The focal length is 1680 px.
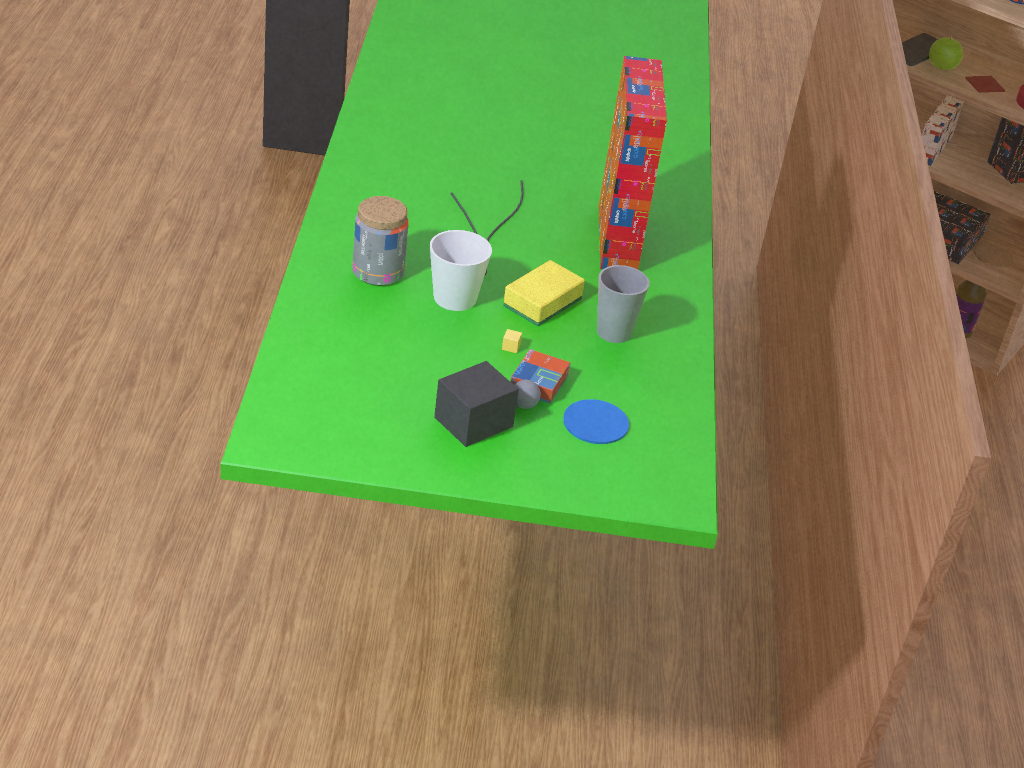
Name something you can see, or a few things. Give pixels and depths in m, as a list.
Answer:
- cup (619, 301): 2.377 m
- jar (380, 240): 2.421 m

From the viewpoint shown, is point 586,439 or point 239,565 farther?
point 239,565

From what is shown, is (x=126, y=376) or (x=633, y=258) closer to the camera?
(x=633, y=258)

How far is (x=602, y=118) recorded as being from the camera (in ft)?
9.666

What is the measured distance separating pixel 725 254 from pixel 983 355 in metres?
0.672

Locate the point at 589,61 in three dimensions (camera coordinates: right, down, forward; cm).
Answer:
(14.4, -59.8, 310.8)

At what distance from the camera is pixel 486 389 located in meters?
2.209

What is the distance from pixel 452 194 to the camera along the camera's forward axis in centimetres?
269.0

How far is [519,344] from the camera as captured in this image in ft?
7.857

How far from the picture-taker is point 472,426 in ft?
7.214

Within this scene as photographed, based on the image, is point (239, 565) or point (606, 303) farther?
point (239, 565)

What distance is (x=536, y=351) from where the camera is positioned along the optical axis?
7.731 ft

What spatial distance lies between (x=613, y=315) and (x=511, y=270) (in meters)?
0.223

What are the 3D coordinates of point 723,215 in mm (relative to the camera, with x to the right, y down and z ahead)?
(543, -433, 4302)

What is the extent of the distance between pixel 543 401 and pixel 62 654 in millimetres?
1127

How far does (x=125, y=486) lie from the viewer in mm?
3274

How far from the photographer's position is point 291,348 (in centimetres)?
233.9

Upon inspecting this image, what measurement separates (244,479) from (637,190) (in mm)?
749
